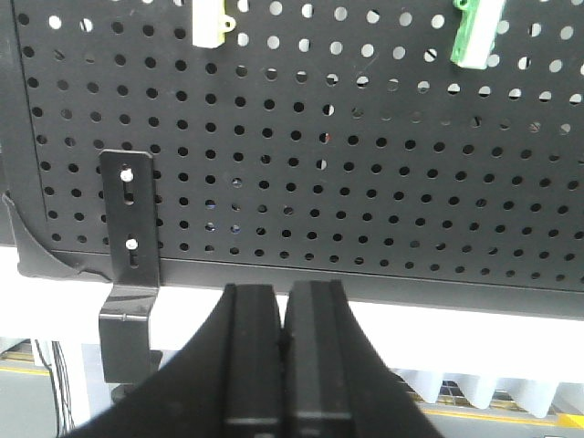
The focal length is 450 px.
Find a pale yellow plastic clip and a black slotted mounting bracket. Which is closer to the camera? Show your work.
Pale yellow plastic clip: at (210, 24), depth ≈ 21.1 cm
Black slotted mounting bracket: at (129, 264), depth ≈ 28.2 cm
Depths: 21.1 < 28.2
Closer to the camera: pale yellow plastic clip
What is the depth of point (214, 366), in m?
0.076
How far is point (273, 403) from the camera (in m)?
0.072
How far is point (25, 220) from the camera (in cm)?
27.5
